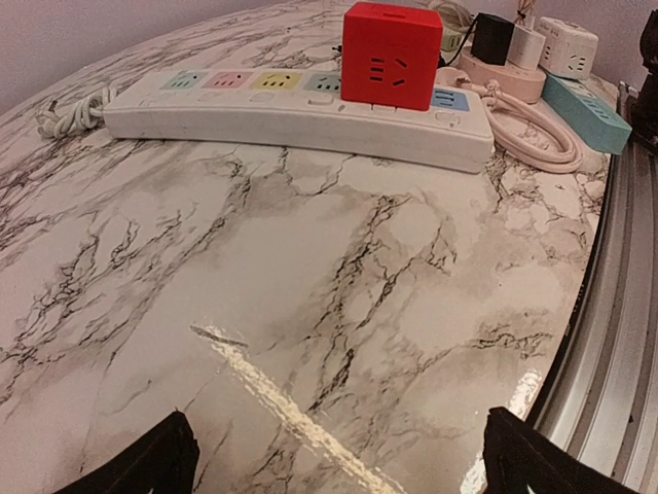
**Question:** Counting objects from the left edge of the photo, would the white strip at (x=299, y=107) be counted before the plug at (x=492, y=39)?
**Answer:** yes

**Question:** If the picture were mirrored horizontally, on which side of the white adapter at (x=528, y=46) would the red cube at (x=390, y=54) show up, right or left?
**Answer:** right

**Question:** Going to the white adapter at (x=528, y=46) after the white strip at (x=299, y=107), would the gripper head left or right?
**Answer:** right

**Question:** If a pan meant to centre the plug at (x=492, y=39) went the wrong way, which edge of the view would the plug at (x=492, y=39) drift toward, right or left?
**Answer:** right

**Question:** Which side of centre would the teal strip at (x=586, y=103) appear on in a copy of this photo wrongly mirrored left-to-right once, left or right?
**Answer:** left

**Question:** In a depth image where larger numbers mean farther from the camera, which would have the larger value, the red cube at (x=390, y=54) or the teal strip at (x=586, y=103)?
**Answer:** the teal strip

